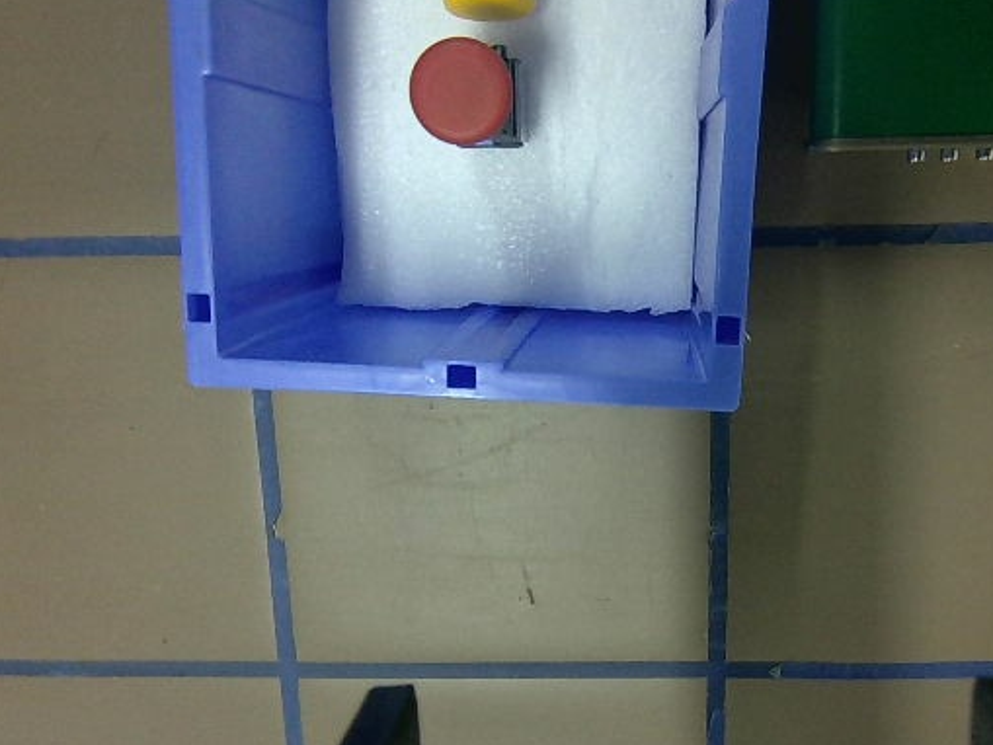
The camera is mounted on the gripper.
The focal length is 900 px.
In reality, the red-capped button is 4 centimetres wide.
